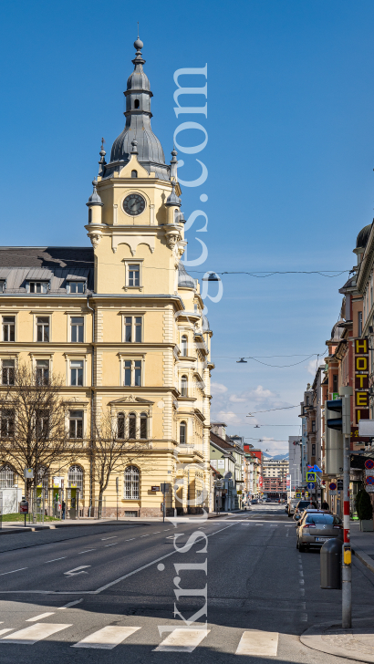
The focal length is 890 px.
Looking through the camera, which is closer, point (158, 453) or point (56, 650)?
point (56, 650)

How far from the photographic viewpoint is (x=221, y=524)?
183ft

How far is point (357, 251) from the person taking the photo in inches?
2575

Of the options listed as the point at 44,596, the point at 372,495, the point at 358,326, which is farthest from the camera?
the point at 358,326

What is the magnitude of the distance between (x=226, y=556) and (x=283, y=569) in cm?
392

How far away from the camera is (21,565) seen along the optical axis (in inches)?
927

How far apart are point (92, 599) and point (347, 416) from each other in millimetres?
6141

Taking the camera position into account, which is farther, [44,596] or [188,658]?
[44,596]

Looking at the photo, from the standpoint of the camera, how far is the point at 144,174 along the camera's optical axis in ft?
224

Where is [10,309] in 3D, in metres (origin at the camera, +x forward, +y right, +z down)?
(69.09, -13.71, -1.74)

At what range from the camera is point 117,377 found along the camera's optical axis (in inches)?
2645

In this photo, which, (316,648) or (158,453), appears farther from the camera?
(158,453)

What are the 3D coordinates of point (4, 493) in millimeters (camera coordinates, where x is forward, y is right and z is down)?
(55141, -11358, 10054)

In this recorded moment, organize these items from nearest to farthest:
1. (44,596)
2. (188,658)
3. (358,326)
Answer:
(188,658)
(44,596)
(358,326)

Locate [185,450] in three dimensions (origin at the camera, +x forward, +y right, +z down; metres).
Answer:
(74.17, -0.12, 9.85)

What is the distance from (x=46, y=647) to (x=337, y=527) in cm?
2114

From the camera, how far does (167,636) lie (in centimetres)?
1220

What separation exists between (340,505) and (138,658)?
60.4m

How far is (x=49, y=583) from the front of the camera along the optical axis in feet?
62.3

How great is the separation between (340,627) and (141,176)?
189ft

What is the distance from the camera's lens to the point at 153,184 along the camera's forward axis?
67.7 m

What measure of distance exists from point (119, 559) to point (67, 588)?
7.75 meters

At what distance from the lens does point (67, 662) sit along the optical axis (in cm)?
1002
